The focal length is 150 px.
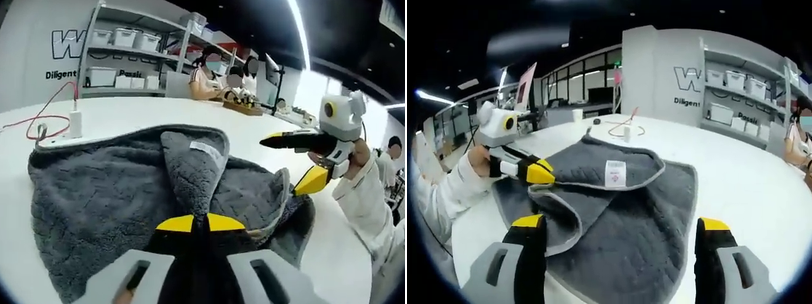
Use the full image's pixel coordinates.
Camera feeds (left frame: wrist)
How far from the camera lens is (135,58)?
210.2 cm

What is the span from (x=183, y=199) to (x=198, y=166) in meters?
0.04

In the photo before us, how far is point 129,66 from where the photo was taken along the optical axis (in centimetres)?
211.2

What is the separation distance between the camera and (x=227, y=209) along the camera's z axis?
0.16 metres

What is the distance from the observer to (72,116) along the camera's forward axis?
22.3cm

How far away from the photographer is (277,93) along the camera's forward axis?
1.82m

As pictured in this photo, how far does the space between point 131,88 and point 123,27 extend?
1114 millimetres

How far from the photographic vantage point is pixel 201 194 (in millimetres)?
137

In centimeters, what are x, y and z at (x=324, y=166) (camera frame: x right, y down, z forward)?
(15.2, 1.9, 14.7)

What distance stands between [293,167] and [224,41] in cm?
441.9

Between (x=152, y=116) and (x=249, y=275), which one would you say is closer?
(x=249, y=275)

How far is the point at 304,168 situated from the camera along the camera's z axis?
0.35 meters

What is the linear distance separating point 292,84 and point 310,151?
18.525 feet

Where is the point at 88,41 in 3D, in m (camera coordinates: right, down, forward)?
(-1.279, -1.243, 1.029)

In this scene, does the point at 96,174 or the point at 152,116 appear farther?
the point at 152,116

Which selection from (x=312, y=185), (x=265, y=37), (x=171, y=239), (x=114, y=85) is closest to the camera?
(x=171, y=239)

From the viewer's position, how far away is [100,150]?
0.21 m
